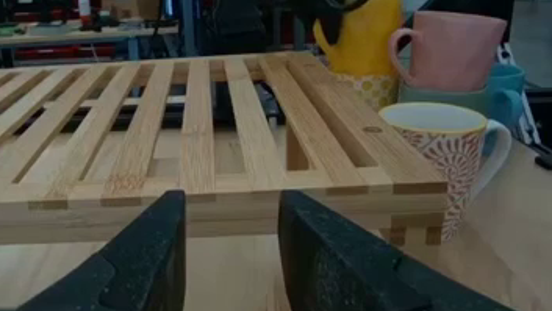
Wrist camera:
(1) How far is pixel (488, 277) from where the picture was taken?
A: 25.5 centimetres
B: 42.9 centimetres
Solution: B
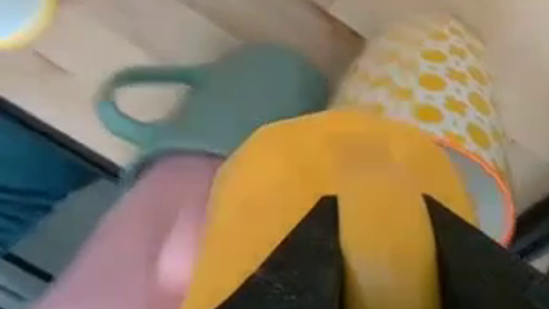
(2) How far is pixel (380, 0) from where the picture was taken?
A: 14.0 centimetres
B: 29.8 centimetres
C: 134.8 centimetres
D: 63.4 centimetres
Solution: B
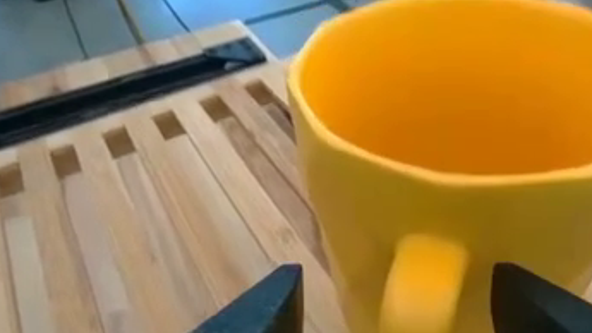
(3) How far is pixel (31, 230) from where the picture was taken?
A: 25.5 centimetres
B: 43.9 centimetres
C: 8.6 centimetres
D: 14.8 centimetres
Solution: A
